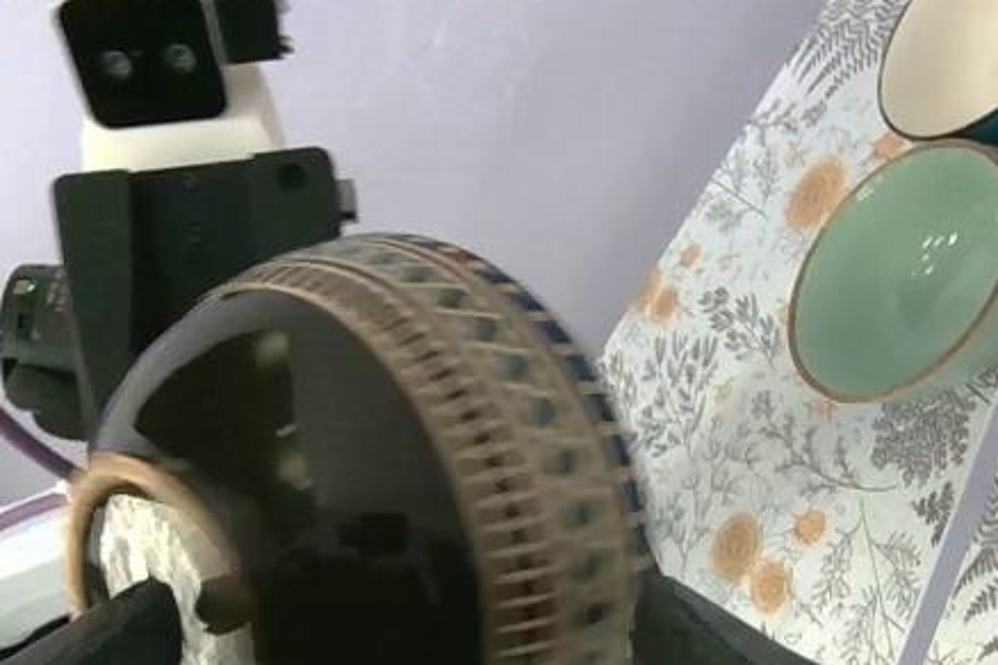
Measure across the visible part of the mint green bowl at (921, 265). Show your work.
True size: about 11.4 cm
Opposite edges: (874, 399), (965, 142)
Size in the image = sqrt((965 - 874)^2 + (399 - 142)^2) = 273 px
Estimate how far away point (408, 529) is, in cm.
13.0
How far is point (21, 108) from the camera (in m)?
0.668
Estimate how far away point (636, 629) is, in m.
0.145
